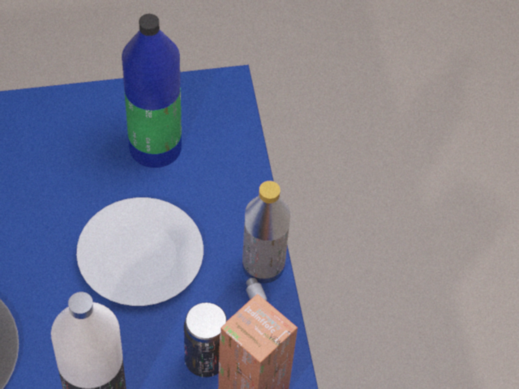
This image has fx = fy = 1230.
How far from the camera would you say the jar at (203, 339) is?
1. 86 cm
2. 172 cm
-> 2
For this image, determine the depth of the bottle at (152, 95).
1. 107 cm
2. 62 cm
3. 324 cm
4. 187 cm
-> 4
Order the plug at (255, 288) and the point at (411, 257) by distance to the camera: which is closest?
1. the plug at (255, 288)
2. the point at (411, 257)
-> 1
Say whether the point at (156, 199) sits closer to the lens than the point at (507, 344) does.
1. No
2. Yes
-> 2
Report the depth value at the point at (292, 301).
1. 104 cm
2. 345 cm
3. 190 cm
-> 3
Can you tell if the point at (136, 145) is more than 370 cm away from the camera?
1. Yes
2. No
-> 2
